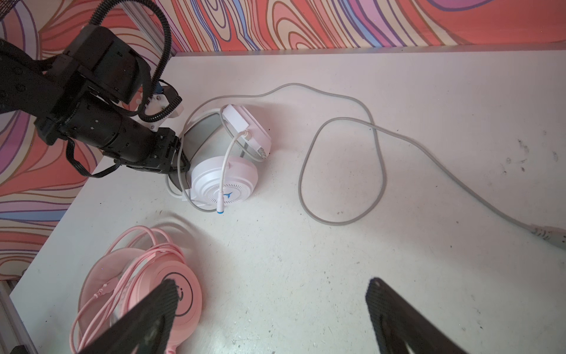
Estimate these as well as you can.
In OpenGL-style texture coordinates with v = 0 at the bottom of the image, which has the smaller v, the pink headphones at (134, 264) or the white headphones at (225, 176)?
the pink headphones
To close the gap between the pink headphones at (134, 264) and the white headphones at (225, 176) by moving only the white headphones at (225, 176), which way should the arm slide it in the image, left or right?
left
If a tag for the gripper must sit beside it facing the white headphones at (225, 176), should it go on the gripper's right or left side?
left
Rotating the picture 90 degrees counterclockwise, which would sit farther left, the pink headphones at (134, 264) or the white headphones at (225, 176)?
the white headphones
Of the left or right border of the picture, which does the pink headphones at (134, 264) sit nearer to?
left
